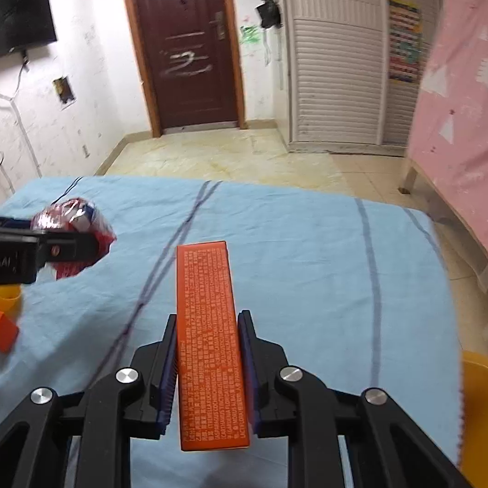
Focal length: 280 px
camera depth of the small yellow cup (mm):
208
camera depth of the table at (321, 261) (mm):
212
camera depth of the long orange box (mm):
100
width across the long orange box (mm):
23
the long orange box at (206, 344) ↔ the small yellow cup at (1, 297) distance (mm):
220
